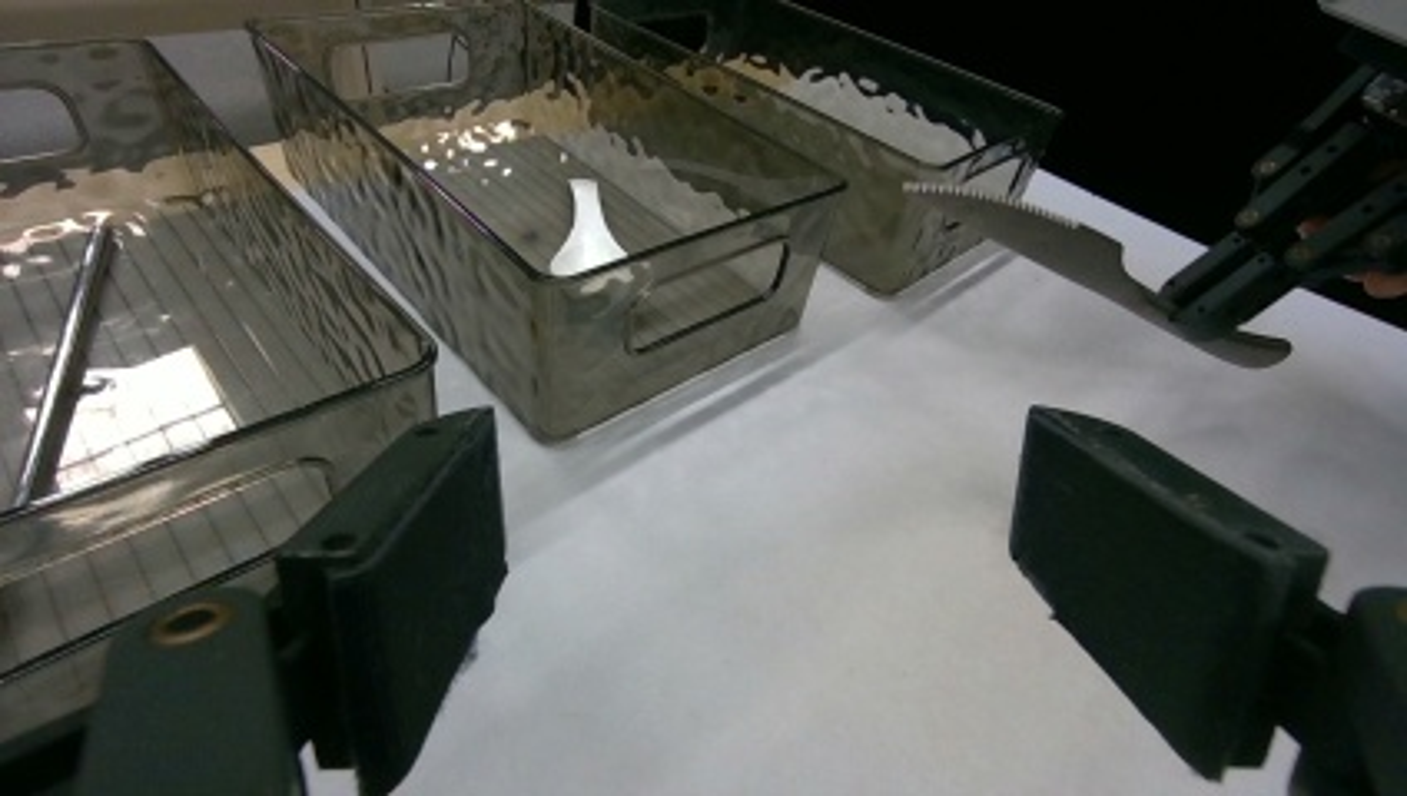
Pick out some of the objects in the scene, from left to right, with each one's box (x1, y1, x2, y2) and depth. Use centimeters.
1. clear gray plastic bin: [0, 40, 435, 743], 27.3 cm
2. silver metal utensil: [13, 219, 116, 507], 24.3 cm
3. clear gray plastic bin: [249, 0, 843, 441], 35.9 cm
4. white plastic spoon: [551, 179, 630, 292], 35.2 cm
5. clear gray plastic bin: [591, 0, 1062, 295], 49.9 cm

